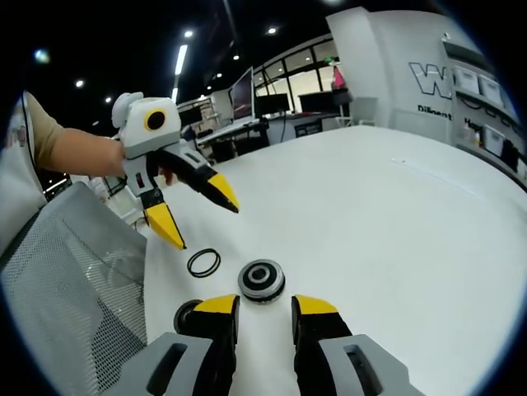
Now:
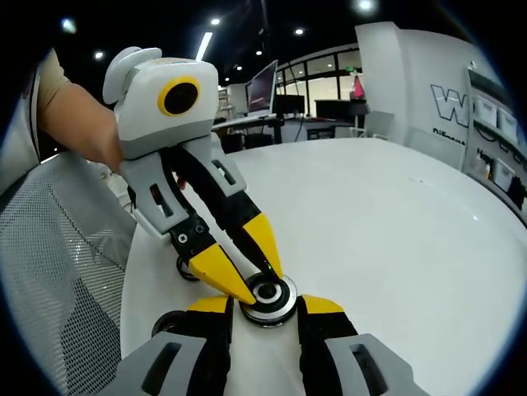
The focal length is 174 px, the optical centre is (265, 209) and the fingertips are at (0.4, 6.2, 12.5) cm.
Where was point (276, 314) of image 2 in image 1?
[266, 290]
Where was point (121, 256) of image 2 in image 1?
[137, 272]
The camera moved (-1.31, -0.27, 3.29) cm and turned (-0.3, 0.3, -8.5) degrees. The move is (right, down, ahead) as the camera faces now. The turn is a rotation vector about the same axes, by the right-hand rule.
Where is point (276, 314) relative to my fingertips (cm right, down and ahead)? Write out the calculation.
Match in image 1: (266, 290)
Lens distortion: too large to triangulate
Estimated depth ~ 9.8 cm
Right of the camera ~ 0.7 cm
Down from the camera ~ 6.8 cm
Offset = (right, down, depth) - fingertips = (0.7, 6.8, 9.8) - (0.4, 6.2, 12.5) = (0.3, 0.6, -2.7) cm
Between the fingers? maybe
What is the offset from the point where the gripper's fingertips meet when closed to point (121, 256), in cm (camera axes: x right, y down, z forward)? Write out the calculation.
Match in image 1: (137, 272)
Lens distortion: too large to triangulate
Estimated depth ~ 21.4 cm
Right of the camera ~ -24.7 cm
Down from the camera ~ 8.2 cm
Offset = (right, down, depth) - fingertips = (-24.7, 8.2, 21.4) - (0.4, 6.2, 12.5) = (-25.1, 2.0, 8.9) cm
Between the fingers? no
